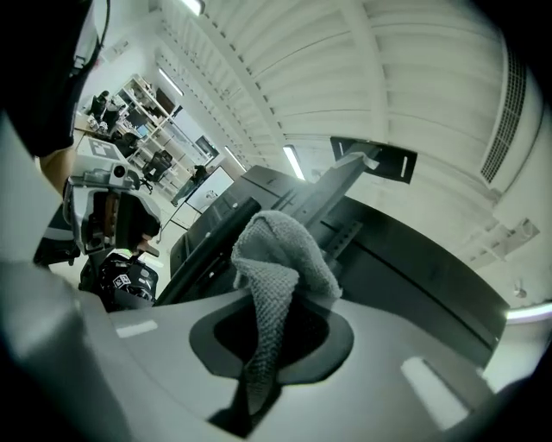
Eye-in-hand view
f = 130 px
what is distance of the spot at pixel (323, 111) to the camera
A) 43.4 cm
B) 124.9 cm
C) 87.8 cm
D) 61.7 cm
B)
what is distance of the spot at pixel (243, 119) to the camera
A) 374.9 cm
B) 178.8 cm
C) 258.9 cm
C)
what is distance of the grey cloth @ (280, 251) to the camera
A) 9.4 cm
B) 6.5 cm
A)
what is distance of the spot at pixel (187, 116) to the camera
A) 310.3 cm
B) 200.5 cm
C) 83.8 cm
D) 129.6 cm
A)
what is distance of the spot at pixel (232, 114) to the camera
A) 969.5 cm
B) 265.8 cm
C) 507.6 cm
B)
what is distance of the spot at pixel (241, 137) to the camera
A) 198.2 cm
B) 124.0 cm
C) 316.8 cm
C)
